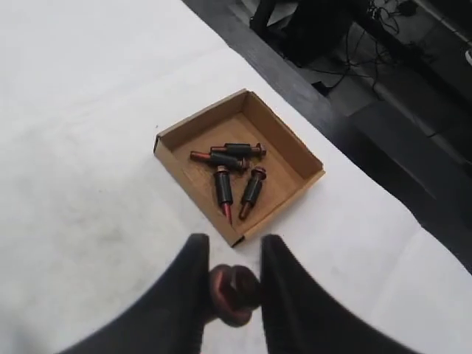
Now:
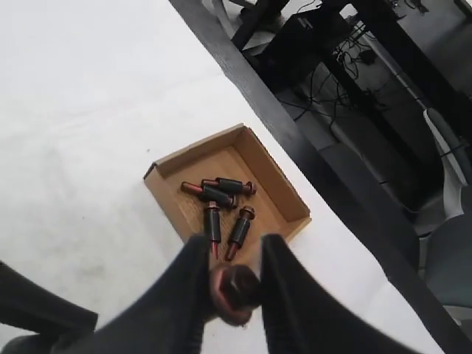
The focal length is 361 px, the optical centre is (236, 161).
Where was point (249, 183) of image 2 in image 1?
[258, 144]
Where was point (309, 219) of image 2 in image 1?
[322, 172]
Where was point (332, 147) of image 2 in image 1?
[371, 107]
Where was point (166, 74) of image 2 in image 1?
[168, 54]
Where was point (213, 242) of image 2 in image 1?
[225, 203]
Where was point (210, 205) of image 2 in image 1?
[218, 169]
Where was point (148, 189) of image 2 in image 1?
[159, 161]
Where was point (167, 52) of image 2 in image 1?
[167, 33]
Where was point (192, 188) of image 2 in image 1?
[200, 156]
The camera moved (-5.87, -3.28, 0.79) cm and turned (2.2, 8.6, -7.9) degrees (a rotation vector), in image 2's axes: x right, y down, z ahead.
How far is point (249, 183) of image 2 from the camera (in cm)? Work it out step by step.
Match in image 1: (258, 144)
Lens distortion: small
Corrected for the turn = (258, 144) rotated by (-2.2, -8.6, 7.9) degrees = (205, 157)
Disparity in x = 205 - 249 = -44 px
Pixels from centre = 205 - 236 = -31 px
Depth = (focal length × move right - pixels from centre × move ahead) / disparity = (361 × (-5.87) - (-31) × 0.79) / (-44) = (-2119.07 - (-24.49)) / (-44) = -2094.58 / (-44) = 47.6 cm
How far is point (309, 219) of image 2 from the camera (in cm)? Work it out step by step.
Match in image 1: (322, 172)
Lens distortion: small
Corrected for the turn = (322, 172) rotated by (-2.2, -8.6, 7.9) degrees = (263, 193)
Disparity in x = 263 - 309 = -46 px
Pixels from centre = 263 - 236 = 27 px
Depth = (focal length × move right - pixels from centre × move ahead) / disparity = (361 × (-5.87) - 27 × 0.79) / (-46) = (-2119.07 - 21.33) / (-46) = -2140.4 / (-46) = 46.5 cm
